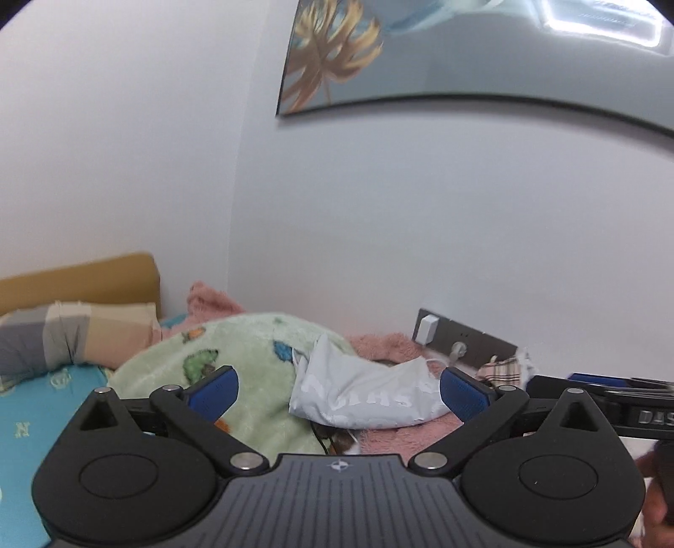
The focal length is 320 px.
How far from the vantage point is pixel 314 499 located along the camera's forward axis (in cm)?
4.9

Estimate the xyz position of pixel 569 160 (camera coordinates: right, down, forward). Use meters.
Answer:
(0.459, -0.268, 0.461)

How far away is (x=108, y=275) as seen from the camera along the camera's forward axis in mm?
945

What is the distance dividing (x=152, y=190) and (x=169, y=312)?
0.535 m

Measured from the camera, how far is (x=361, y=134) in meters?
0.808

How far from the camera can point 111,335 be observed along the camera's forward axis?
0.718m

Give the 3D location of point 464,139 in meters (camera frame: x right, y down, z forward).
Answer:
(0.283, -0.353, 0.613)

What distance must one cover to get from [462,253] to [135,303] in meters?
1.124

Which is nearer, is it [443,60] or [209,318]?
[443,60]

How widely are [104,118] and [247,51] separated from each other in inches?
28.96

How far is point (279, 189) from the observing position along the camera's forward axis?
1.082 metres

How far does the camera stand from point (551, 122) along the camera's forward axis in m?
0.469

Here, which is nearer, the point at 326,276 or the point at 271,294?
the point at 326,276

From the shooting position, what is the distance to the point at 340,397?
19.55 inches

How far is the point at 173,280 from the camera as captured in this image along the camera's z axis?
1.239 metres

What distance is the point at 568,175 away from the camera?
47.0cm

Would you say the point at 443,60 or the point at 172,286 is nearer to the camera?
the point at 443,60

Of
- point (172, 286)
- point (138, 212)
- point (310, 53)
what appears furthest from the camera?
point (172, 286)

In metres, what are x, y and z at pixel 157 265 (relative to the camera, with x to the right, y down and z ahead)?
(-0.779, -0.121, 1.168)

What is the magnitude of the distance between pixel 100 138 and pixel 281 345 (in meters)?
1.084

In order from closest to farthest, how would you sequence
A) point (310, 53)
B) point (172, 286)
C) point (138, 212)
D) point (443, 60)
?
point (443, 60) < point (310, 53) < point (138, 212) < point (172, 286)

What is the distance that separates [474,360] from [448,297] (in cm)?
15.8

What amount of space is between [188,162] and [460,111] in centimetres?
107.9
